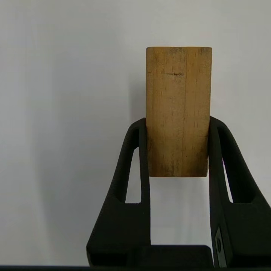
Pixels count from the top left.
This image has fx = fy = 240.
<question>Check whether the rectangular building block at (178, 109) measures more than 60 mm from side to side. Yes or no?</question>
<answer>No</answer>
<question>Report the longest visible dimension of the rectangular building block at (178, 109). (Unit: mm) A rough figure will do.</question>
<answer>Approximately 66 mm</answer>
